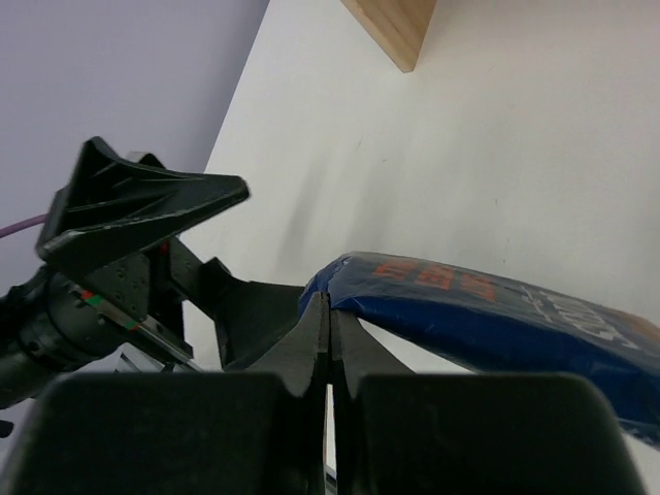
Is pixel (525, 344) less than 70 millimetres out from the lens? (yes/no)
No
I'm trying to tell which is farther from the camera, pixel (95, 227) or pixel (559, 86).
Pixel (559, 86)
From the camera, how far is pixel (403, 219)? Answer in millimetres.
387 millimetres
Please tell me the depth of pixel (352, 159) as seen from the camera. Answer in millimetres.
457 millimetres
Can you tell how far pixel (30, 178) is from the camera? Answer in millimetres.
550 millimetres
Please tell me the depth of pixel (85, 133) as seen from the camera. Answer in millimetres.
587 millimetres
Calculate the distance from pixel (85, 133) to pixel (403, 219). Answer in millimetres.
497 millimetres
